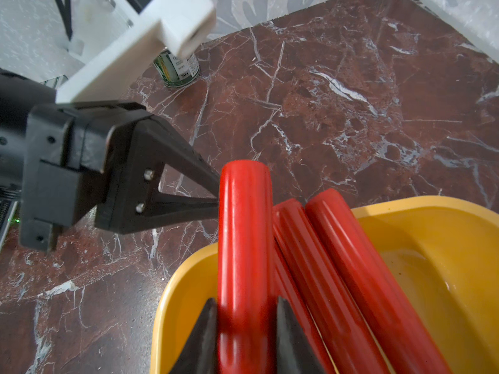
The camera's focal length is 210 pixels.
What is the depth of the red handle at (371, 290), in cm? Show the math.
Physical span ≈ 2.3 cm
Edge pixels: (355, 301), (393, 278)
Span in pixels = √((393 - 355)² + (301 - 278)²) = 44 px
Depth = focal length × physical span / span in pixels = 210 × 2.3 / 44 = 11.0 cm
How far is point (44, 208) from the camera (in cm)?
9.6
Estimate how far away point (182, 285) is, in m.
0.154
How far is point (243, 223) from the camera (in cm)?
8.9
